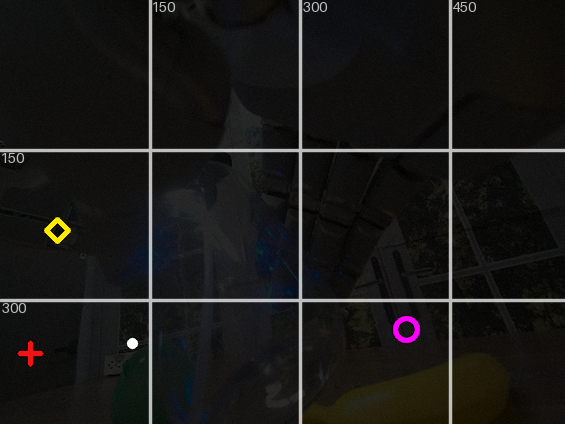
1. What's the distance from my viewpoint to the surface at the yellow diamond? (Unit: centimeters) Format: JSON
{"value_cm": 24.9}
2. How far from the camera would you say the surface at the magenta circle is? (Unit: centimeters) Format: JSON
{"value_cm": 51.9}
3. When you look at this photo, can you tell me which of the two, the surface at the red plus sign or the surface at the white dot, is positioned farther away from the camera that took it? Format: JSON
{"value": "surface at the red plus sign"}
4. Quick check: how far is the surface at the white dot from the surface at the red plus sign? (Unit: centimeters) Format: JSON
{"value_cm": 122.6}
